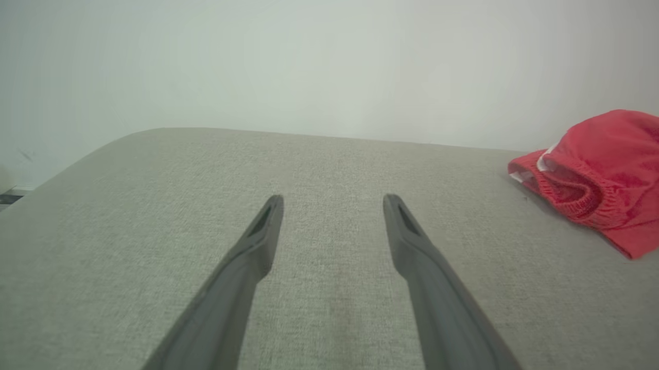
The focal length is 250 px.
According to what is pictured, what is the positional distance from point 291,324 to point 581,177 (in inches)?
12.67

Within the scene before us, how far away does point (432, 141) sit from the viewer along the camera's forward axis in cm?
59.8

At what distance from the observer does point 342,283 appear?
18.3cm

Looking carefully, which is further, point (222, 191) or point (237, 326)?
point (222, 191)

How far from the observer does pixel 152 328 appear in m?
0.151

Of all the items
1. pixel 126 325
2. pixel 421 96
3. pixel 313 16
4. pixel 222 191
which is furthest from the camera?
pixel 421 96

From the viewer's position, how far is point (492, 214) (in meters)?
0.256

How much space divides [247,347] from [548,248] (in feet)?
0.879

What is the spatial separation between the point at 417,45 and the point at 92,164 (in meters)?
0.580

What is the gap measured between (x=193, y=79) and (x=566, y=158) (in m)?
0.648

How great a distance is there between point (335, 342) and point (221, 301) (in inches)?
4.53

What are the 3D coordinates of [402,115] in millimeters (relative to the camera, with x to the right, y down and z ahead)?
(168, -184, 565)

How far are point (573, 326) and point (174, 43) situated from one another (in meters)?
0.707

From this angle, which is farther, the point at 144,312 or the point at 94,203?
the point at 94,203

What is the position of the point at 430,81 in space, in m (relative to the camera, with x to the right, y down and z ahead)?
(0.216, -0.245, 0.523)

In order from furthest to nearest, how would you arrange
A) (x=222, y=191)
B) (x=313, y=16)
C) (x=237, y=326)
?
1. (x=313, y=16)
2. (x=222, y=191)
3. (x=237, y=326)

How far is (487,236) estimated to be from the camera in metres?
0.230

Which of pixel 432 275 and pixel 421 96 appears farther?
pixel 421 96

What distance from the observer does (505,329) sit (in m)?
0.164

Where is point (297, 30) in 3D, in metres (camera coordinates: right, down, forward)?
(-0.062, -0.323, 0.474)

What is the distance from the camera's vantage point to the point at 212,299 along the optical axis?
0.206 feet

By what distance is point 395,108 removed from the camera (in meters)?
0.556

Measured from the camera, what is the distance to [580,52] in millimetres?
482
